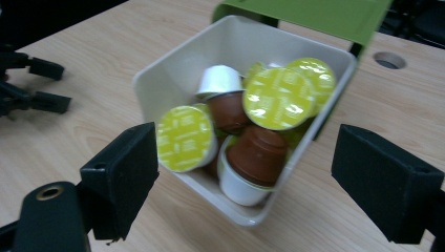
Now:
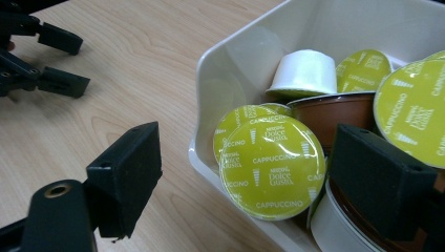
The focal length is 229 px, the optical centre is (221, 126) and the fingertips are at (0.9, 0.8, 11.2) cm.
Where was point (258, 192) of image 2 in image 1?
[177, 157]
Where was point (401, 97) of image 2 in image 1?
[258, 91]
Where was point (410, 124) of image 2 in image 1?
[261, 106]
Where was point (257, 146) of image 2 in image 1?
[177, 129]
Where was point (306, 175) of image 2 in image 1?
[202, 142]
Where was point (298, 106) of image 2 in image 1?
[208, 102]
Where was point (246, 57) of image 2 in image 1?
[177, 71]
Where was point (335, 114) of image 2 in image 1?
[226, 105]
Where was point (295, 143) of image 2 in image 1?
[197, 124]
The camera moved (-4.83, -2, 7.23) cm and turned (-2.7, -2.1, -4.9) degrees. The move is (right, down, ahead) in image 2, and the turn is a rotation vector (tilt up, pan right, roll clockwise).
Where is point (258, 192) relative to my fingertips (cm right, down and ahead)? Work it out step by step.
Match in image 1: (177, 157)
Lens distortion: small
Corrected for the turn = (177, 157) rotated by (2.7, 2.1, 4.9) degrees = (184, 142)
Parallax in x = 184 - 258 = -74 px
Pixels from centre = 184 - 221 = -37 px
Depth = (focal length * move right - pixels from centre * move ahead) / parallax = (229 * (-4.83) - (-37) * 7.23) / (-74) = (-1106.07 - (-267.51)) / (-74) = -838.56 / (-74) = 11.3 cm
Right of the camera = (x - centre x) * depth / focal length = (258 - 221) * 11.3 / 229 = 1.8 cm
Down from the camera = (y - centre y) * depth / focal length = (192 - 126) * 11.3 / 229 = 3.3 cm
From the fingertips = (right, down, depth) - fingertips = (1.8, 3.3, 11.3) - (0.9, 0.8, 11.2) = (0.9, 2.5, 0.1) cm
Is that point where the fingertips would close? no
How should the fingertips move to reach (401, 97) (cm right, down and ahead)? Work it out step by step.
Match in image 1: (258, 91)
Lens distortion: small
Corrected for the turn = (258, 91) rotated by (2.7, 2.1, 4.9) degrees = (270, 83)
Parallax in x = 270 - 401 = -131 px
Pixels from centre = 270 - 221 = 49 px
Depth = (focal length * move right - pixels from centre * move ahead) / parallax = (229 * (-4.83) - 49 * 7.23) / (-131) = (-1106.07 - 354.27) / (-131) = -1460.34 / (-131) = 11.1 cm
Right of the camera = (x - centre x) * depth / focal length = (401 - 221) * 11.1 / 229 = 8.7 cm
Down from the camera = (y - centre y) * depth / focal length = (97 - 126) * 11.1 / 229 = -1.4 cm
From the fingertips = (right, down, depth) - fingertips = (8.7, -1.4, 11.1) - (0.9, 0.8, 11.2) = (7.8, -2.2, -0.1) cm
Is that point where the fingertips would close? no
